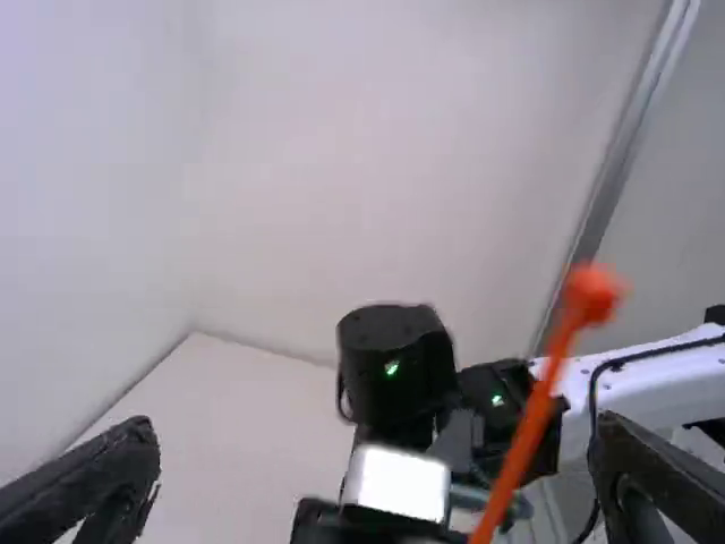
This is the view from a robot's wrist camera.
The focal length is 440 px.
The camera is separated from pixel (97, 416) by 30 in.
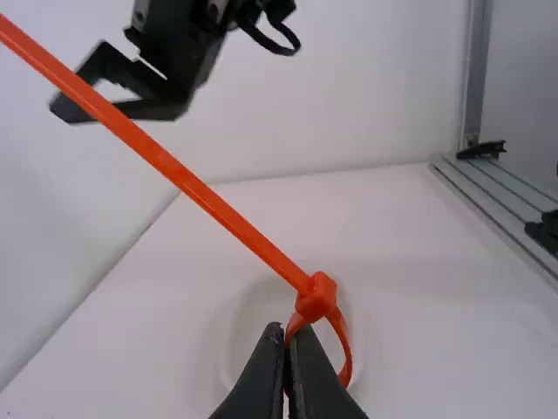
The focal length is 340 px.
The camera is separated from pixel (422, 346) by 15 in.
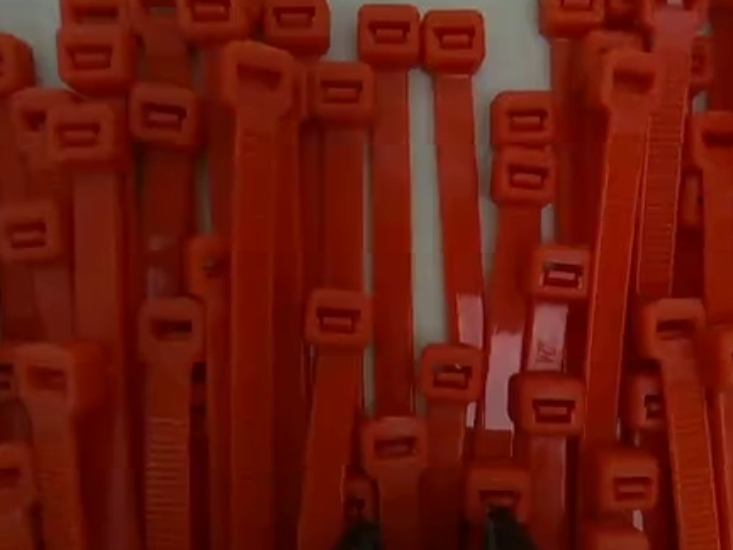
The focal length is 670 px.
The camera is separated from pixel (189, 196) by 4 in.
